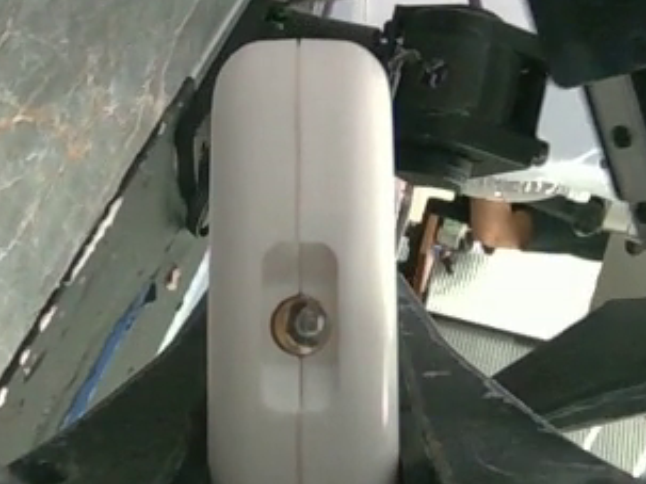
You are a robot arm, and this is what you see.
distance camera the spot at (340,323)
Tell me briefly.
Close to 7.9 centimeters.

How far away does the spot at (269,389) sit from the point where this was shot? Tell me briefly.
8.0 centimeters.

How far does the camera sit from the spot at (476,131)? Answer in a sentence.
I'd estimate 43.1 centimeters.

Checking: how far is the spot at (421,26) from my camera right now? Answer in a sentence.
I'd estimate 44.1 centimeters.

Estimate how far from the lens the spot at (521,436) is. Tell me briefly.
8.4 centimeters.

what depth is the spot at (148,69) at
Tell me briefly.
Estimated at 36.0 centimeters.

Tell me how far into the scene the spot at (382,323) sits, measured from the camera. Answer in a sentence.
The depth is 8.0 centimeters.

